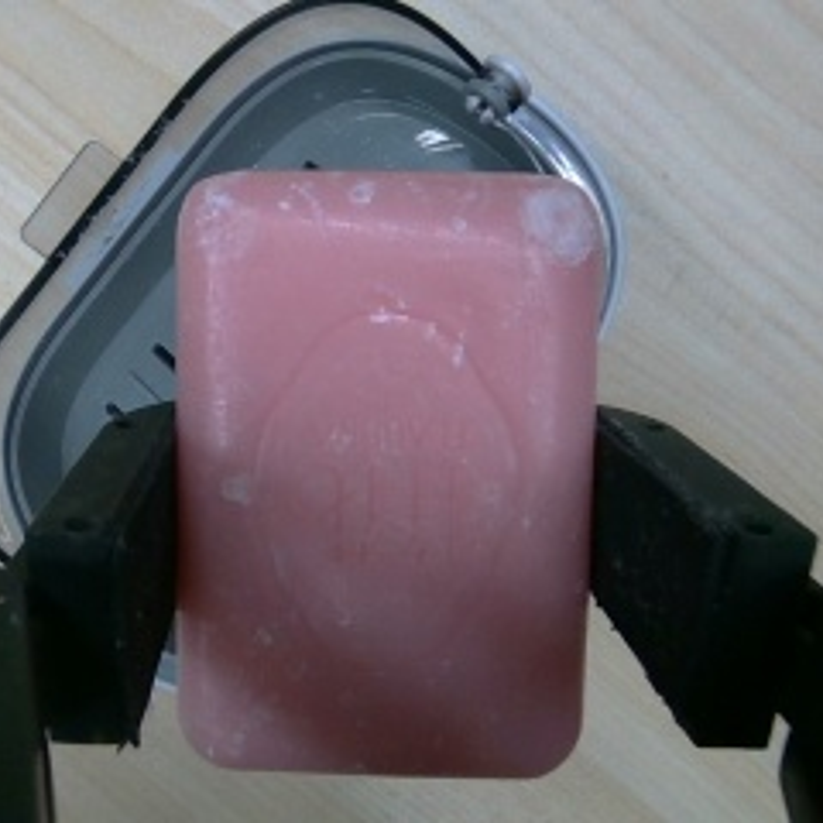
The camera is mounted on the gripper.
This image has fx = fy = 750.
[request] longest dimension the pink soap bar located at <389, 293>
[a] 0.138 m
[b] 0.070 m
[reply] b
[request] Hey, how wide's the pink soap bar located at <389, 293>?
[a] 0.048 m
[b] 0.092 m
[reply] a
[request] Estimate depth: the pink soap bar located at <389, 293>.
[a] 0.083 m
[b] 0.054 m
[c] 0.035 m
[reply] a
